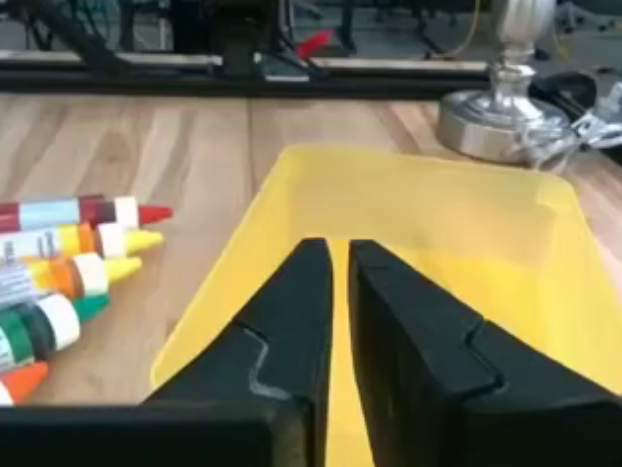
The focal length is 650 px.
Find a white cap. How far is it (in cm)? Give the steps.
Pixel: (58, 307)
Endpoints: (51, 296), (72, 343)
Size in pixels = sqrt((72 - 51)**2 + (343 - 296)**2) = 51 px
True size ~ 2.6 cm
Depth = focal length * true size / size in pixels = 650 * 2.6 / 51 = 33.1 cm
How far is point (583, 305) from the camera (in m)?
0.346
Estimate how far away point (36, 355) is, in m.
0.311
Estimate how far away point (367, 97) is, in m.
0.767
